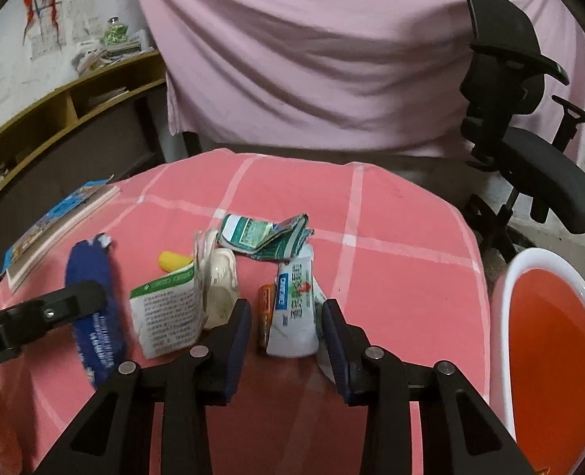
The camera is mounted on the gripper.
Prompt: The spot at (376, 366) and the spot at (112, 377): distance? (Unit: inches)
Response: The distance is about 3.4 in.

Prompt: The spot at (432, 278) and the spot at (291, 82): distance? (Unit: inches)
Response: The distance is about 31.9 in.

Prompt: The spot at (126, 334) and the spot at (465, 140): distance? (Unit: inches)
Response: The distance is about 39.8 in.

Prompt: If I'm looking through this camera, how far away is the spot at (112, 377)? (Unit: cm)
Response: Depth: 5.2 cm.

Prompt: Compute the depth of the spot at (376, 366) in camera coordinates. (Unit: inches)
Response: About 2.7 in from the camera.

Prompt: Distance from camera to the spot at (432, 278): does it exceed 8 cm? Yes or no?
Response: Yes

